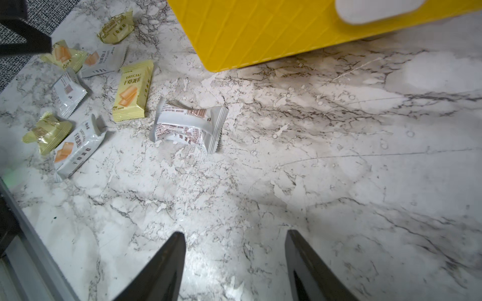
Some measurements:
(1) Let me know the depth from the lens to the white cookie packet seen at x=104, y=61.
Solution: 11.6 in
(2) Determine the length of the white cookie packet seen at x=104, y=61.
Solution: 3.1 in
